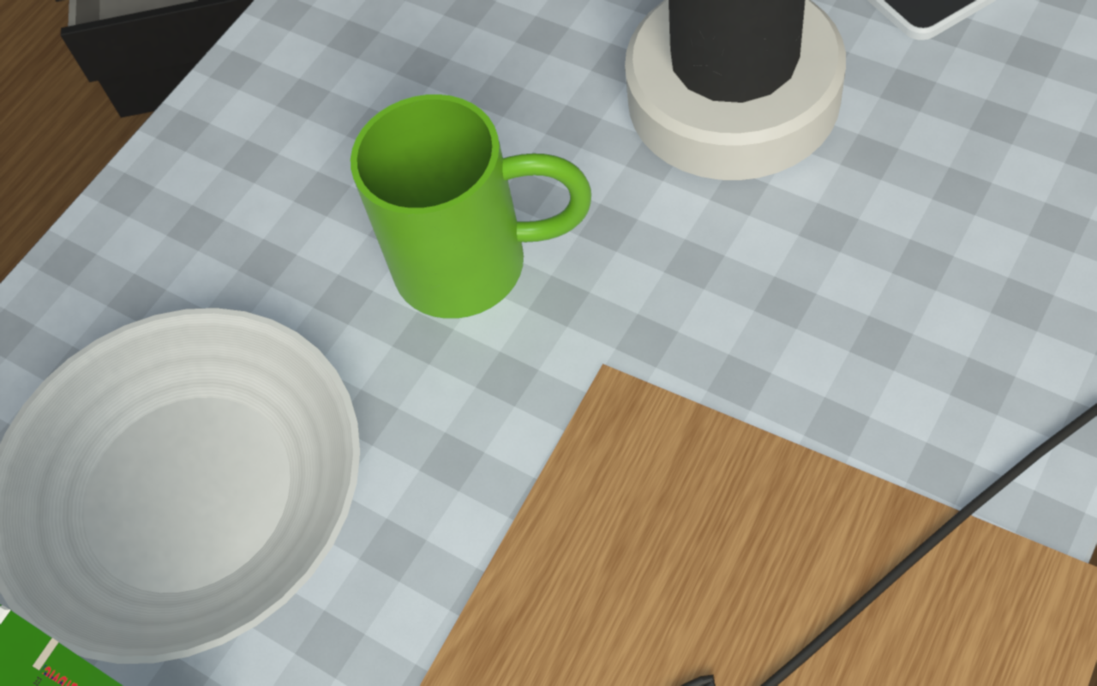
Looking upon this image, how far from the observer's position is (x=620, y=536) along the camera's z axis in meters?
0.54

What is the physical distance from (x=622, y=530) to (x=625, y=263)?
13.7 cm

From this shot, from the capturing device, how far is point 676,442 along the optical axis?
558mm

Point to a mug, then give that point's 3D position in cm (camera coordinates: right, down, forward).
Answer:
(466, 231), at (-3.5, -4.8, 54.9)

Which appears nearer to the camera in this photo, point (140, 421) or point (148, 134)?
point (140, 421)

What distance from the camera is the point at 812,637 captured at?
1.671 feet

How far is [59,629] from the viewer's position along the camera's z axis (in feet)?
1.72

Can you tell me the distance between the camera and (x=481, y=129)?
56.3 cm

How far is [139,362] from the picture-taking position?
1.946ft

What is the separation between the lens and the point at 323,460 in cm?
55.9

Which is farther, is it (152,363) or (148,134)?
(148,134)

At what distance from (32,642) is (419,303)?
275 mm

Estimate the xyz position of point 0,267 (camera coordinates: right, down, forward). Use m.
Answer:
(-0.626, -0.086, 1.448)

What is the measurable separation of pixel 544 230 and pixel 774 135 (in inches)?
4.61

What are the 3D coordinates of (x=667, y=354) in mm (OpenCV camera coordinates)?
(54, 5, 582)

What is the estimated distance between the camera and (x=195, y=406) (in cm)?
59.1

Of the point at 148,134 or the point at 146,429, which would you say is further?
the point at 148,134

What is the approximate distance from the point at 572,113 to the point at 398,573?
0.848 ft
